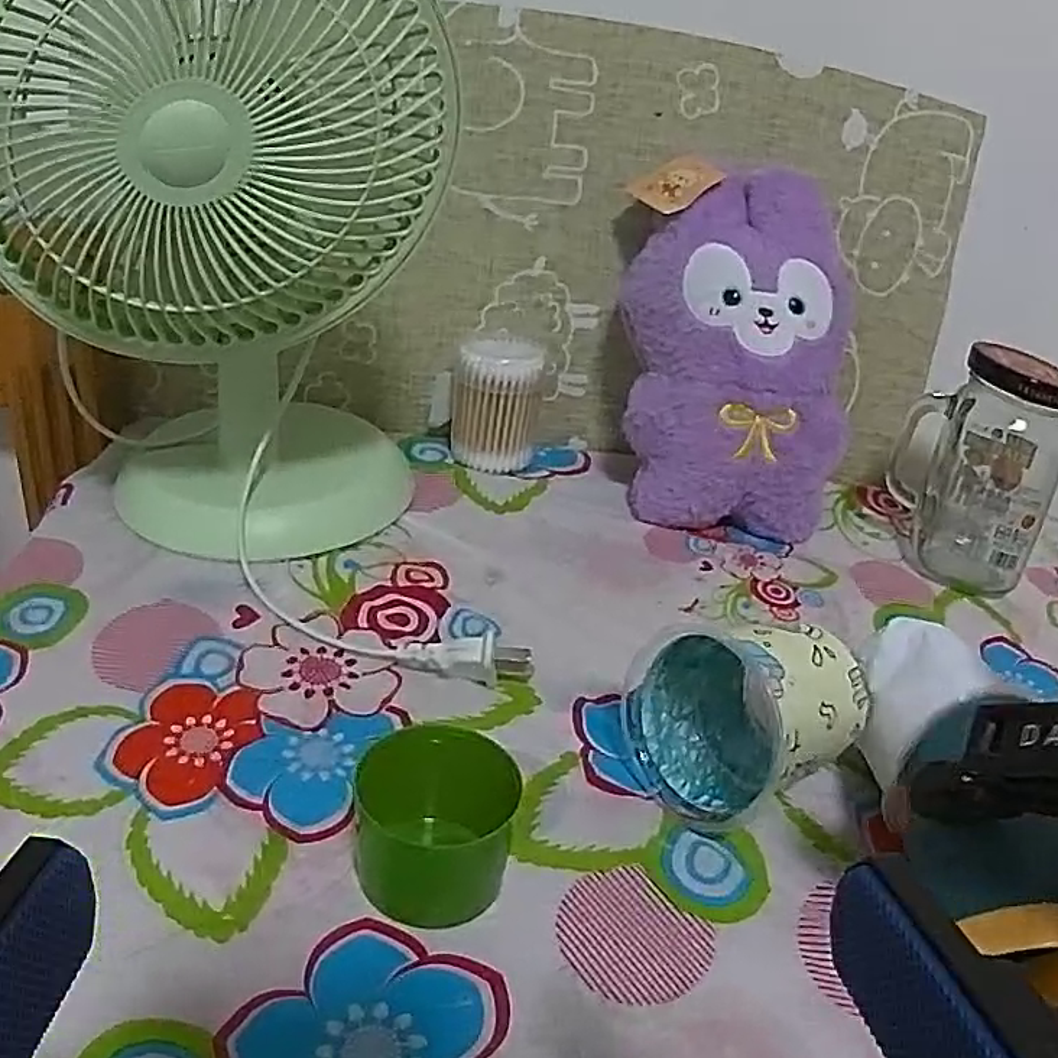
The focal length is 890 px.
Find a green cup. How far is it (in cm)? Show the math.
Pixel: (435, 818)
Edges: (406, 924), (452, 727)
Size in pixels = sqrt((452 - 406)^2 + (924 - 727)^2) = 202 px
Actual size: about 6.6 cm
Distance = focal length * actual size / size in pixels = 890 * 6.6 / 202 = 29.1 cm
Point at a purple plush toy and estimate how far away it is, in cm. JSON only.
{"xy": [745, 356], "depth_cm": 46.0}
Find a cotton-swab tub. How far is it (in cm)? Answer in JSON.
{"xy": [499, 399], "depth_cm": 52.9}
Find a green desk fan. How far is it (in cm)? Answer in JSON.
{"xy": [201, 161], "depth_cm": 29.8}
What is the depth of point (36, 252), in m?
0.328
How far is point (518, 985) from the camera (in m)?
0.257
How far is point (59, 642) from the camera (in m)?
0.377
